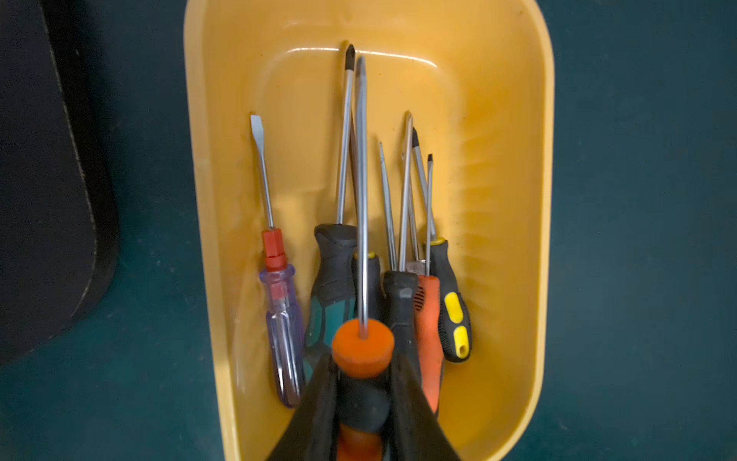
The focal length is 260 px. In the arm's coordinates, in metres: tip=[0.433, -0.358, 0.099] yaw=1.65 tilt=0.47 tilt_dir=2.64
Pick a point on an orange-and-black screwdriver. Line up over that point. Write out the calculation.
Orange-and-black screwdriver: pixel (362, 343)
Going straight down, the gripper lands at: (366, 371)
Offset right in the image ≈ -0.005 m
Offset up in the image ≈ 0.017 m
Image right, in the arm's axes = (cos(yaw), sin(yaw)) = (cos(1.65), sin(1.65)) = (-0.079, 0.997)
Image up, in the arm's axes = (-sin(yaw), cos(yaw)) = (-0.997, -0.079)
Move = offset right × image right + offset up × image up = -0.005 × (-0.079, 0.997) + 0.017 × (-0.997, -0.079) = (-0.017, -0.006) m
New position = tip + move = (0.433, -0.358) + (-0.017, -0.006) = (0.416, -0.364) m
Length of the move = √((-0.017)² + (-0.006)²) = 0.018 m
Already lined up (within 0.02 m)? 0.018 < 0.02, so yes
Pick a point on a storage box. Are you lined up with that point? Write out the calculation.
Storage box: pixel (518, 199)
Going straight down, the gripper lands at: (366, 371)
Offset right in the image ≈ 0.094 m
Offset up in the image ≈ 0.060 m
Image right, in the arm's axes = (cos(yaw), sin(yaw)) = (cos(1.65), sin(1.65)) = (-0.079, 0.997)
Image up, in the arm's axes = (-sin(yaw), cos(yaw)) = (-0.997, -0.079)
Move = offset right × image right + offset up × image up = 0.094 × (-0.079, 0.997) + 0.060 × (-0.997, -0.079) = (-0.067, 0.089) m
New position = tip + move = (0.433, -0.358) + (-0.067, 0.089) = (0.366, -0.269) m
Length of the move = √((-0.067)² + 0.089²) = 0.111 m
Lined up (within 0.02 m)? 0.111 ≥ 0.02, so no
